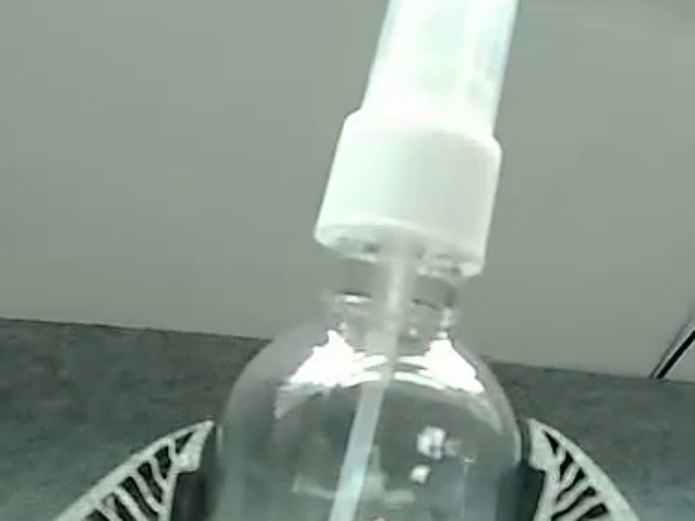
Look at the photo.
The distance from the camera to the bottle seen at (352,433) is 0.112 meters.
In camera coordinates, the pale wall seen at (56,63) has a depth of 0.346 meters.
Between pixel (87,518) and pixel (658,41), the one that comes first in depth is pixel (87,518).
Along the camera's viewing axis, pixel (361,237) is 0.118 meters out.
